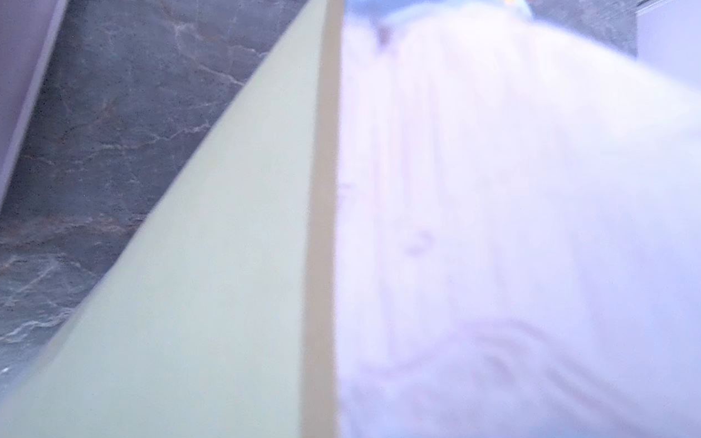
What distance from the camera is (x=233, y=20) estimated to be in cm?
23.5

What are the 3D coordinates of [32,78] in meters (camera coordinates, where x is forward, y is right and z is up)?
(0.191, -0.139, 0.059)

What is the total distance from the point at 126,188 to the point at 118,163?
1.2cm

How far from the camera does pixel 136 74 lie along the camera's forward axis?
21.3cm

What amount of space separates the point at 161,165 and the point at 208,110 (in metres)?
0.038

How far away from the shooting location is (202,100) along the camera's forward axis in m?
0.225

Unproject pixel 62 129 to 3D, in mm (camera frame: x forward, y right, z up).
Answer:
(199, -132, 40)

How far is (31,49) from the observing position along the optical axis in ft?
0.631

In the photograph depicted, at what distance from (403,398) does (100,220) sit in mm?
180

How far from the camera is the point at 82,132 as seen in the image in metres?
0.202

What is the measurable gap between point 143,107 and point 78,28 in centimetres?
4.2

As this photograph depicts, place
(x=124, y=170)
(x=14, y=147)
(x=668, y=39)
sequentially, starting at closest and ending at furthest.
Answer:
(x=14, y=147), (x=124, y=170), (x=668, y=39)

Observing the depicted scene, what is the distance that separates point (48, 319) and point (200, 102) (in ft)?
0.389

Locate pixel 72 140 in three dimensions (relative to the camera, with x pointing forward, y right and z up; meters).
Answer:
(0.201, -0.128, 0.035)

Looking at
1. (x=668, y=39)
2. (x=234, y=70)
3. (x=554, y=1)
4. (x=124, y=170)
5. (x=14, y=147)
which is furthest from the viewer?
(x=668, y=39)

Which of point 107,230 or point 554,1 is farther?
point 554,1

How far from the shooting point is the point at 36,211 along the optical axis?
0.636ft

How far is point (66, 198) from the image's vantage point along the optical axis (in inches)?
7.82

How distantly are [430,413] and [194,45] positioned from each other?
220mm

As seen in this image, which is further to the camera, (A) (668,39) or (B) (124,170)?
(A) (668,39)

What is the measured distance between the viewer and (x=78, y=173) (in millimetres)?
201

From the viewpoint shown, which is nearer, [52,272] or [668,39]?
[52,272]

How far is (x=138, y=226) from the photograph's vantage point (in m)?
0.209
